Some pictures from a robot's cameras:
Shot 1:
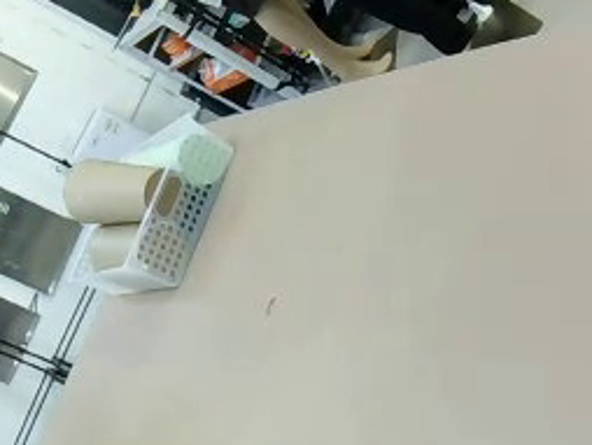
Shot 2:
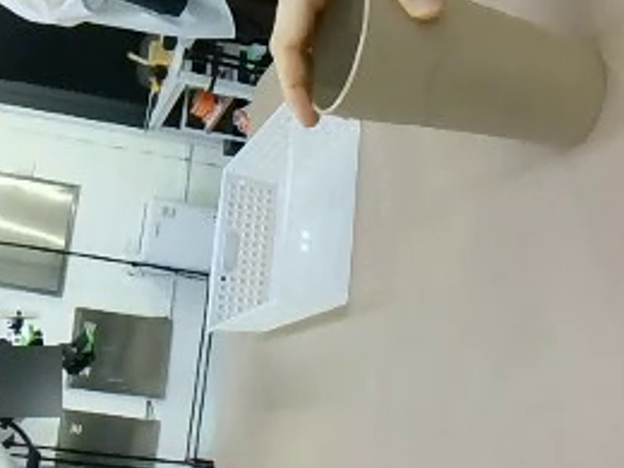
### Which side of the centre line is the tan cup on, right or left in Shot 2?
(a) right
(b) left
a

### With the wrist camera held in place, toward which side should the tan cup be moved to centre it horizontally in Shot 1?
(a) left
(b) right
b

